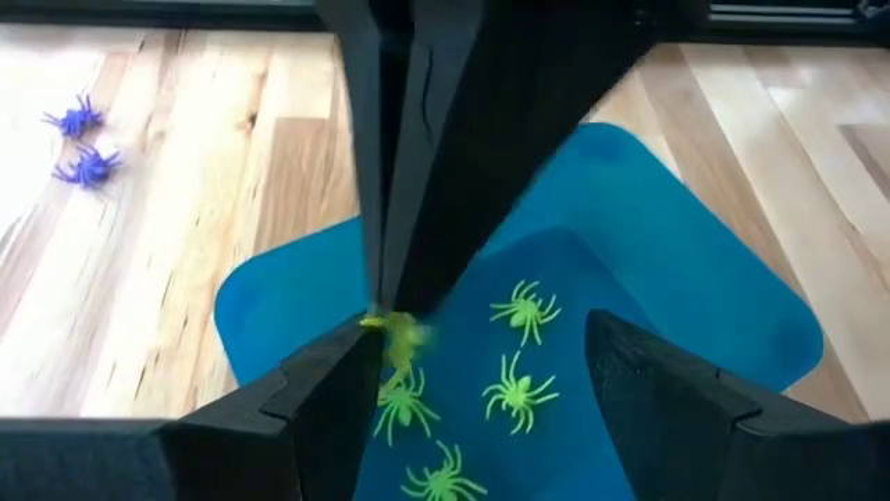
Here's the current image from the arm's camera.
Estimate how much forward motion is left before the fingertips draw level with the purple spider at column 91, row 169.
Approx. 156 millimetres.
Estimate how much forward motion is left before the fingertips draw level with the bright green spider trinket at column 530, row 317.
Approx. 101 millimetres.
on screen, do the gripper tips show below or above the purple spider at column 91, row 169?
In the photo, the gripper tips are below the purple spider at column 91, row 169.
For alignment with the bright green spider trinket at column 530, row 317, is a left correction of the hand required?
No.
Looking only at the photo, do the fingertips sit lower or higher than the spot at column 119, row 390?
The fingertips are higher in the photo.
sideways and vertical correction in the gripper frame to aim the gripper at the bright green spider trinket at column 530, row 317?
Go 30 millimetres to the right and 50 millimetres down.
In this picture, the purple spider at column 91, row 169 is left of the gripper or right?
Left for the purple spider at column 91, row 169.
